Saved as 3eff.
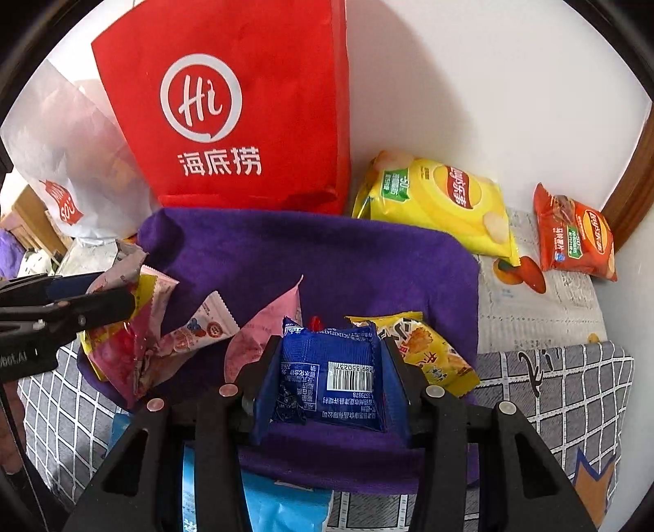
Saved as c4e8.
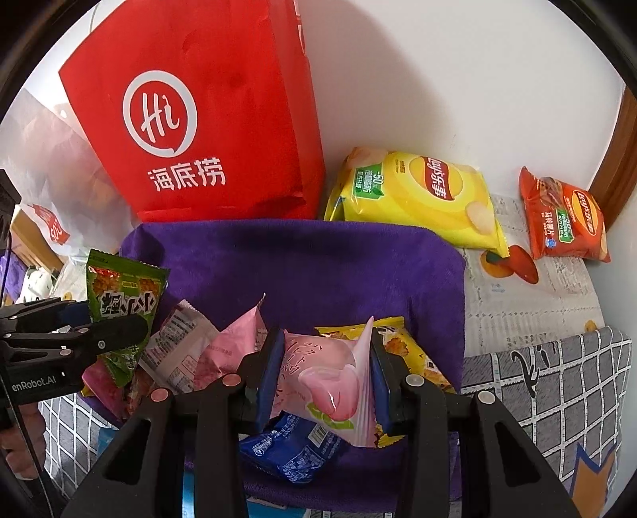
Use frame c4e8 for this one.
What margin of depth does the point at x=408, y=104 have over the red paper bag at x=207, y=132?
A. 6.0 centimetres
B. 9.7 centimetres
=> A. 6.0 centimetres
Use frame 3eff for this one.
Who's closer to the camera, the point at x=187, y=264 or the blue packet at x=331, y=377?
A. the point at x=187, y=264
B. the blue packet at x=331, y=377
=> B. the blue packet at x=331, y=377
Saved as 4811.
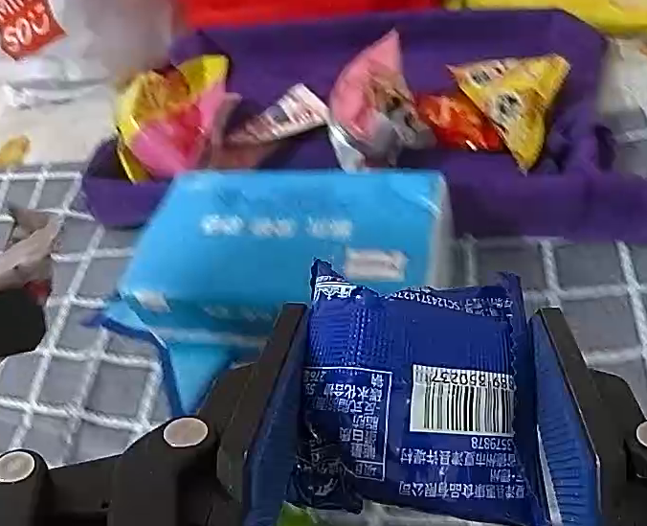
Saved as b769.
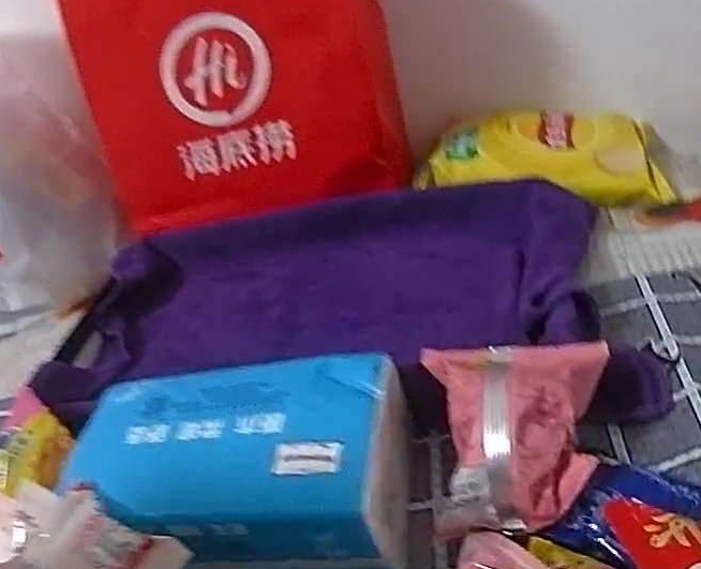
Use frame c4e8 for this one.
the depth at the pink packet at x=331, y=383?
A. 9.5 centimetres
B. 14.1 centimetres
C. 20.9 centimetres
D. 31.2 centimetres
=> A. 9.5 centimetres
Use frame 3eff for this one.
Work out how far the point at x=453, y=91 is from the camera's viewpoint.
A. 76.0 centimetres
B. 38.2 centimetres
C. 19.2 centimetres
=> C. 19.2 centimetres
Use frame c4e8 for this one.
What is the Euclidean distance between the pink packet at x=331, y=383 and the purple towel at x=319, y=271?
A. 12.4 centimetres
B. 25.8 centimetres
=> A. 12.4 centimetres
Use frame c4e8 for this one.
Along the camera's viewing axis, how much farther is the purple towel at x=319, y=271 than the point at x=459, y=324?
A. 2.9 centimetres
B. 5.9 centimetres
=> B. 5.9 centimetres
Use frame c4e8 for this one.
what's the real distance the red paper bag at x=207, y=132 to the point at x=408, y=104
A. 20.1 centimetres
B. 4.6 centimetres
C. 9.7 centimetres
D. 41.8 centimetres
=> A. 20.1 centimetres
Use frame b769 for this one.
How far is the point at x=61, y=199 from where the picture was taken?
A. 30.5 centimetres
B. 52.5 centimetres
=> B. 52.5 centimetres
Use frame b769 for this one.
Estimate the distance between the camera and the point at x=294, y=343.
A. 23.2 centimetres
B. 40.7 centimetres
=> B. 40.7 centimetres
